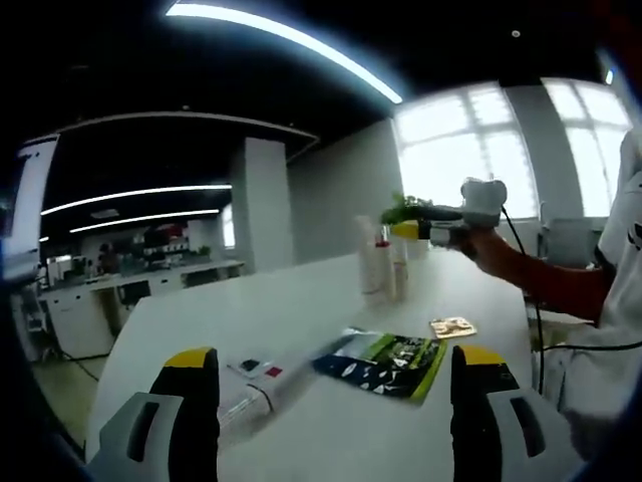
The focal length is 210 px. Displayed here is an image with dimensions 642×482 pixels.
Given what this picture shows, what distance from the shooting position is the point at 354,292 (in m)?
0.557

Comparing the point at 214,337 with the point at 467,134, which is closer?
the point at 214,337

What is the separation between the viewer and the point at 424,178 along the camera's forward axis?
94.21 inches

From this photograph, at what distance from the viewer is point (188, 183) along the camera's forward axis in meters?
3.766

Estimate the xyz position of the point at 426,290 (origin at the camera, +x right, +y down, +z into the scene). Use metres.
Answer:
(0.234, 0.090, 0.479)

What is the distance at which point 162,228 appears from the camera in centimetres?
384.3

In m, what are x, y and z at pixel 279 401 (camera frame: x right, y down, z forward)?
(-0.050, 0.141, 0.165)

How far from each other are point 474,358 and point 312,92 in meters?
3.057

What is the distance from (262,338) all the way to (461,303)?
1.232ft

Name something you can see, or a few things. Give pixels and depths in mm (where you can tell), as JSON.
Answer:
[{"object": "green packet", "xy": [386, 364], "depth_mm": 217}, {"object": "white table", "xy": [301, 291]}, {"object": "tube", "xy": [256, 397], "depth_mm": 149}]

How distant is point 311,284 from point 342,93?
2.785 metres

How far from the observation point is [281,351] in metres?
0.278

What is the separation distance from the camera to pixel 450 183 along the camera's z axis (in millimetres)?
2173

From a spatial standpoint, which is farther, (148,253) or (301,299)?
(148,253)

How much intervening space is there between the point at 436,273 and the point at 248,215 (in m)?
2.676

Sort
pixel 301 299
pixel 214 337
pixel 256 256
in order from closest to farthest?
pixel 214 337 → pixel 301 299 → pixel 256 256

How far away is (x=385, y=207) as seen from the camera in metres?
2.774

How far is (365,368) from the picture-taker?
21.6cm
